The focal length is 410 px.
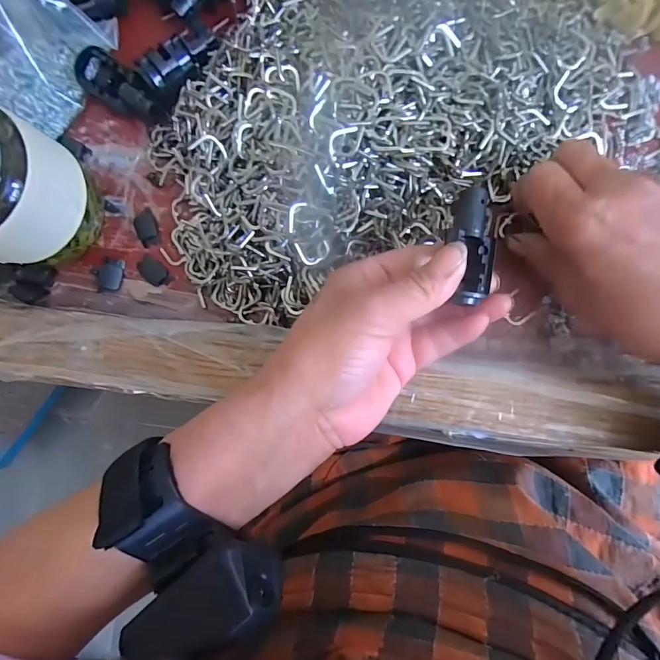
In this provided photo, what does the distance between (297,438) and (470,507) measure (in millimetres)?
171

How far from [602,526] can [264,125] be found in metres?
0.334

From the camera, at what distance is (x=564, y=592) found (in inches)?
9.38

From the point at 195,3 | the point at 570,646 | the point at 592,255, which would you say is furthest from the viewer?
the point at 195,3

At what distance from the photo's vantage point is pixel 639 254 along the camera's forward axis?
166 millimetres

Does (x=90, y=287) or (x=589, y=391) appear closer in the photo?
(x=589, y=391)

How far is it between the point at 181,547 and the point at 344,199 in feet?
0.598

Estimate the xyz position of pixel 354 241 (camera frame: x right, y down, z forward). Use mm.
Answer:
(14, -50, 229)

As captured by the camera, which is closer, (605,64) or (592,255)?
(592,255)

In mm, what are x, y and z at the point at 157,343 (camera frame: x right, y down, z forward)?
(-103, 8, 241)

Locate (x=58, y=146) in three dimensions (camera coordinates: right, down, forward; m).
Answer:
(-0.152, -0.102, 0.226)

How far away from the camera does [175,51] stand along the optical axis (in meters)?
0.246

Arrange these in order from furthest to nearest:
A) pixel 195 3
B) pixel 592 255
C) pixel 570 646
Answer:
1. pixel 195 3
2. pixel 570 646
3. pixel 592 255

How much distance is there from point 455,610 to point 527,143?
0.260m

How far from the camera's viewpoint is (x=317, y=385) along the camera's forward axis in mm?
160

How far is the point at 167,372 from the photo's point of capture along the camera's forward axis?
0.238 metres

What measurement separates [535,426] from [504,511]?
0.298 ft

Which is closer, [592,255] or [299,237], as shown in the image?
[592,255]

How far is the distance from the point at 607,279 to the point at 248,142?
18.5 cm

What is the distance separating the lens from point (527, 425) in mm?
218

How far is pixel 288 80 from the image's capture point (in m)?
0.214

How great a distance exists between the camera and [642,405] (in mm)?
215

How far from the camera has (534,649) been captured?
210 millimetres
